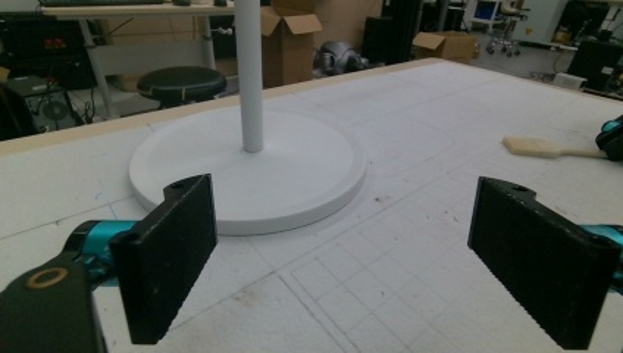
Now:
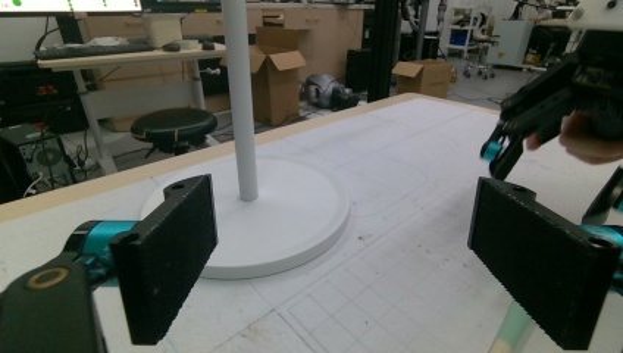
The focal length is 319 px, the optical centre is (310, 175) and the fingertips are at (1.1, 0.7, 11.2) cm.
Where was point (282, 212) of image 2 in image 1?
[290, 166]
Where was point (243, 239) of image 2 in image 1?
[243, 192]
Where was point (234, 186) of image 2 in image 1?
[237, 137]
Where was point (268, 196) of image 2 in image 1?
[274, 149]
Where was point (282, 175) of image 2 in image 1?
[292, 129]
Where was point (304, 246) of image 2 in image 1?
[313, 204]
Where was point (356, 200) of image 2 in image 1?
[373, 160]
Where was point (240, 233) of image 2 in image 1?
[240, 185]
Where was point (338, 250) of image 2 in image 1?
[352, 211]
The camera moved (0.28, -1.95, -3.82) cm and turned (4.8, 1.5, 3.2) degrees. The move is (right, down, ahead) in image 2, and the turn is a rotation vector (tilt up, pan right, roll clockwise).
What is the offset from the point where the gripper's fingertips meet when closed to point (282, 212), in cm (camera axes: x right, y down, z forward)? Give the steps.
In image 1: (290, 166)
Lens distortion: small
Without the rotation = (290, 166) rotated by (-4.8, -1.5, -3.2) degrees = (282, 194)
Disparity in y = 194 - 212 = -18 px
Pixels from centre = 194 - 175 = 19 px
Depth = (focal length * move down - pixels from centre * move ahead) / disparity = (319 * (-1.95) - 19 * (-3.82)) / (-18) = (-622.05 - (-72.58)) / (-18) = -549.47 / (-18) = 30.5 cm
Right of the camera = (x - centre x) * depth / focal length = (282 - 310) * 30.5 / 319 = -2.7 cm
Down from the camera = (y - centre y) * depth / focal length = (212 - 175) * 30.5 / 319 = 3.5 cm
Offset = (right, down, depth) - fingertips = (-2.7, 3.5, 30.5) - (1.1, 0.7, 11.2) = (-3.8, 2.8, 19.3) cm
Between the fingers? no
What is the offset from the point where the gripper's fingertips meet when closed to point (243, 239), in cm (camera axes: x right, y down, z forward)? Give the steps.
In image 1: (243, 192)
Lens distortion: small
Without the rotation = (243, 192) rotated by (-4.8, -1.5, -3.2) degrees = (235, 223)
Disparity in y = 223 - 239 = -16 px
Pixels from centre = 223 - 175 = 48 px
Depth = (focal length * move down - pixels from centre * move ahead) / disparity = (319 * (-1.95) - 48 * (-3.82)) / (-16) = (-622.05 - (-183.36)) / (-16) = -438.69 / (-16) = 27.4 cm
Right of the camera = (x - centre x) * depth / focal length = (243 - 310) * 27.4 / 319 = -5.8 cm
Down from the camera = (y - centre y) * depth / focal length = (239 - 175) * 27.4 / 319 = 5.5 cm
Offset = (right, down, depth) - fingertips = (-5.8, 5.5, 27.4) - (1.1, 0.7, 11.2) = (-6.9, 4.8, 16.2) cm
Between the fingers? no
